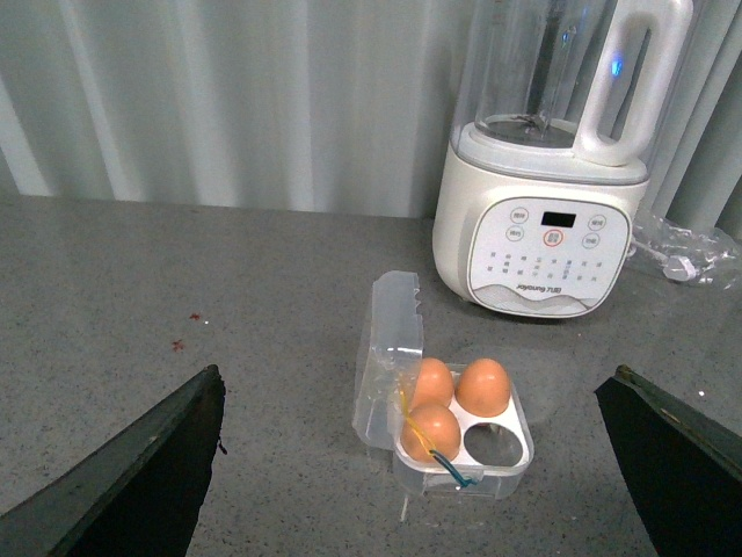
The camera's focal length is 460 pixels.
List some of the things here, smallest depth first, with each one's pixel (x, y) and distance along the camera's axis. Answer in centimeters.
brown egg: [442, 427]; 30.8 cm
clear plastic egg carton: [495, 453]; 32.3 cm
brown egg: [484, 389]; 34.6 cm
brown egg: [435, 382]; 34.9 cm
white blender: [545, 180]; 42.5 cm
clear plastic bag: [660, 247]; 62.7 cm

